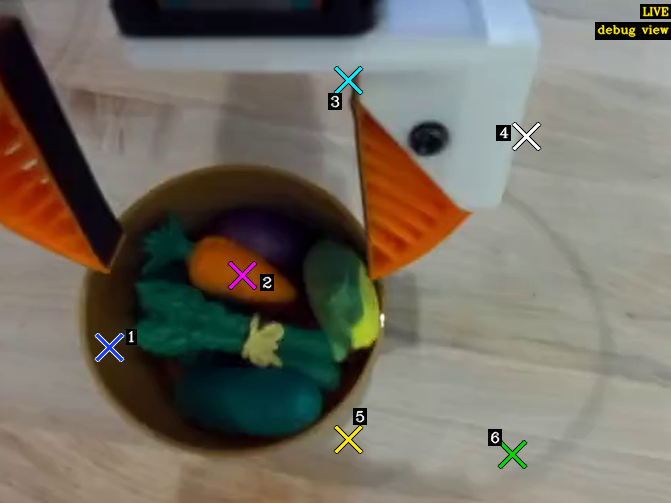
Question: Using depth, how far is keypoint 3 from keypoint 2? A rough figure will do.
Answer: 189 millimetres

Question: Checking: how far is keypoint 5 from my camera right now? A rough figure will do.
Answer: 330 millimetres

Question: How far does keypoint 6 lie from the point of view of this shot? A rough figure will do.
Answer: 328 millimetres

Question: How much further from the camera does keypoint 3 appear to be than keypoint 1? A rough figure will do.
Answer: 119 millimetres

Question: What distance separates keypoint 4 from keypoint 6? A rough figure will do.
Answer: 219 millimetres

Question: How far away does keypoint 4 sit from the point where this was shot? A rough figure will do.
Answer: 358 millimetres

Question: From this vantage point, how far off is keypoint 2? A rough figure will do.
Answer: 246 millimetres

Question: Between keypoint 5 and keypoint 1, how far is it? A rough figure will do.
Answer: 160 millimetres

